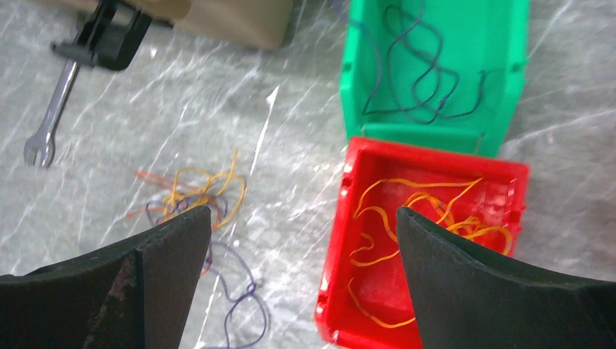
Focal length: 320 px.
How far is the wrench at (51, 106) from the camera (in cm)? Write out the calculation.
Real span ≈ 14.3 cm
Edges: (35, 165), (63, 68)
Span in the image = √((63 − 35)² + (165 − 68)²) = 101 px
Depth = focal length × real span / span in the image = 320 × 14.3 / 101 = 45.3 cm
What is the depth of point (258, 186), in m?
0.341
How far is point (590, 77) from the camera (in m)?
0.258
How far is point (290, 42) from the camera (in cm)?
33.7
